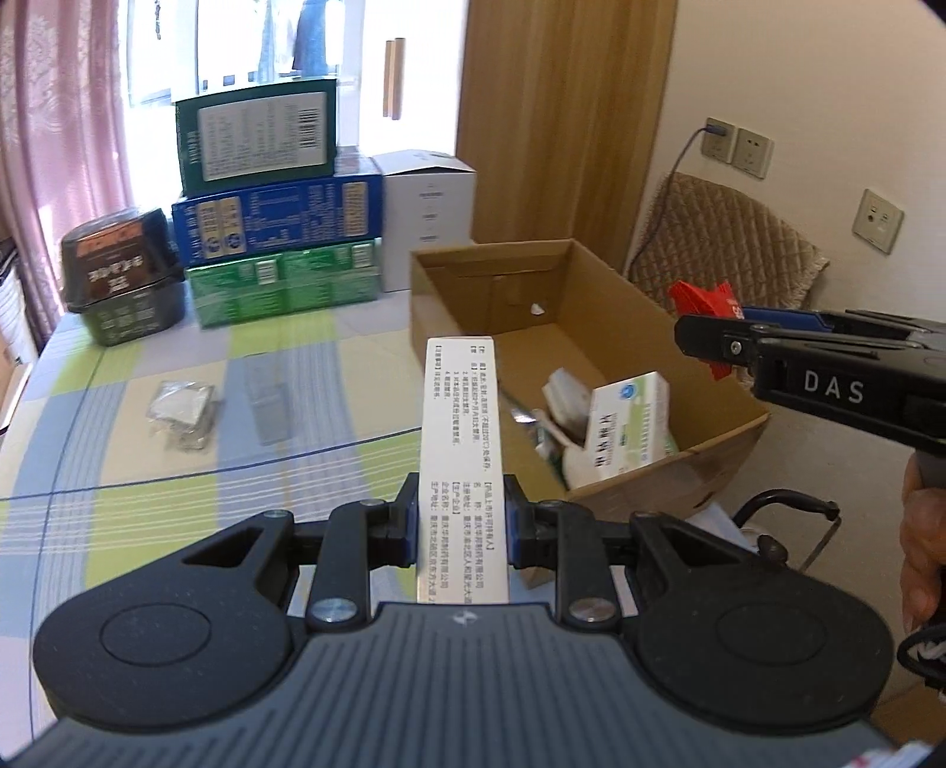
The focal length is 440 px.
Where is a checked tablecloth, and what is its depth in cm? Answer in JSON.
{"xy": [148, 461], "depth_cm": 35.8}
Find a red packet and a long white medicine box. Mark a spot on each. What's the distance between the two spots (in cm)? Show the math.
Red packet: at (704, 302), depth ~ 17.7 cm
Long white medicine box: at (462, 449), depth ~ 13.2 cm
Gap across the image ~ 12.3 cm
Depth gap = 17.7 - 13.2 = 4.5 cm
Total distance = sqrt(gap across the image**2 + depth gap**2) = sqrt(12.3**2 + 4.5**2) = 13.1 cm
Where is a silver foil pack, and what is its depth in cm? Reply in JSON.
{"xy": [181, 411], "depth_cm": 37.3}
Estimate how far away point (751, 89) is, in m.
0.573
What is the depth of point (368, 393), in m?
0.470
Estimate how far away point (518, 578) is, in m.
0.315
